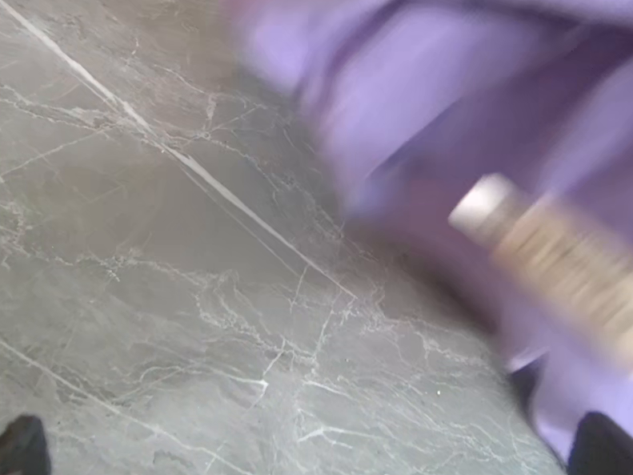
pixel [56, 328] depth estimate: 24.9 cm
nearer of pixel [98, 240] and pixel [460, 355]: pixel [98, 240]
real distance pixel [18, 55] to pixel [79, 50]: 3.2 cm
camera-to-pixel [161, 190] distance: 29.3 cm
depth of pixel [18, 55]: 29.0 cm
